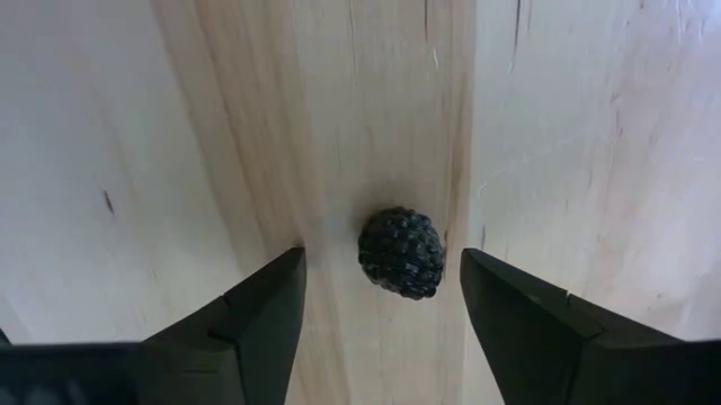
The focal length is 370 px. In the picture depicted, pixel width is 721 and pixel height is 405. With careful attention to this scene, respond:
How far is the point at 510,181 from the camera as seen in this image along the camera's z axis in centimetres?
10.8

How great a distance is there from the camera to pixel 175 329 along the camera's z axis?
63 millimetres

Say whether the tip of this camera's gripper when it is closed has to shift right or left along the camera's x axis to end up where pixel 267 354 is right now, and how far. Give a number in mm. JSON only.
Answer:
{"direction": "left", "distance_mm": 28}

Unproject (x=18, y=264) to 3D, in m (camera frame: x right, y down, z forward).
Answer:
(-0.091, 0.017, 0.098)

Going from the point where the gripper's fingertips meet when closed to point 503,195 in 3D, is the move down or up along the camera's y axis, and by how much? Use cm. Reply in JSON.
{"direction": "up", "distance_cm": 2.0}

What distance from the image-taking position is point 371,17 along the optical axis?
3.33 inches

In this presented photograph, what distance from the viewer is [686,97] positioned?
10.4cm

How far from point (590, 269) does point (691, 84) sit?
63mm

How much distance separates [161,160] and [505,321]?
0.090 metres

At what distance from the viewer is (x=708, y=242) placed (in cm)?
12.9

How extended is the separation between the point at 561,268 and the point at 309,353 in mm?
91

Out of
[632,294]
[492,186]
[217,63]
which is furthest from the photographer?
[632,294]

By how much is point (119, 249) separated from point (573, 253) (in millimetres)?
140

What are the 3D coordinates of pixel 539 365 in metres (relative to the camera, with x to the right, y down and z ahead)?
(0.035, 0.031, 0.069)

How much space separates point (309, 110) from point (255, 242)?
4.0 centimetres

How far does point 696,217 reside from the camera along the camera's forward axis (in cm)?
12.3

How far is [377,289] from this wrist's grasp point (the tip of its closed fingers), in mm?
13

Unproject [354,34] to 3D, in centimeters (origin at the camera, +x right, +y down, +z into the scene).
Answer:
(-0.1, -3.9, 8.6)

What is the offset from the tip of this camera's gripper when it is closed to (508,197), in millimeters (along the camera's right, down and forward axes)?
(35, -20, 0)

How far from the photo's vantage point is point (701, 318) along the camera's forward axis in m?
0.146

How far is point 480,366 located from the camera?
0.139 metres

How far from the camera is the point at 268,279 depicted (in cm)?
8.4

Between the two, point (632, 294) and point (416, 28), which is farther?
point (632, 294)

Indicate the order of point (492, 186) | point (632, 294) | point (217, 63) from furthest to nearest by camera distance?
1. point (632, 294)
2. point (492, 186)
3. point (217, 63)

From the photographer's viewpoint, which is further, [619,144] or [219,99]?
[619,144]

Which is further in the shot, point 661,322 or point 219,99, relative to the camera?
point 661,322

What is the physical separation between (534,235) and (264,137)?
0.088m
